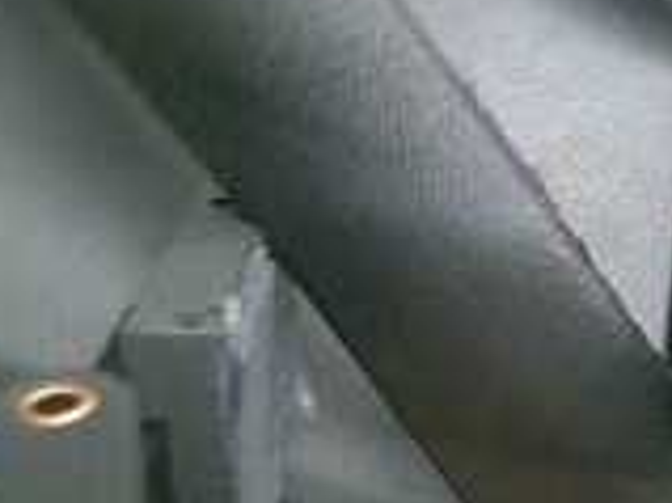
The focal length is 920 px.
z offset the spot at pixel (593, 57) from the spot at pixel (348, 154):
7.4 cm
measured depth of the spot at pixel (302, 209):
8.3 cm
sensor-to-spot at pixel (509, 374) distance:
8.5 cm
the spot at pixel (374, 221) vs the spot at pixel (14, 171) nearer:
The spot at pixel (374, 221)
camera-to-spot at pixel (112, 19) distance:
8.1 cm
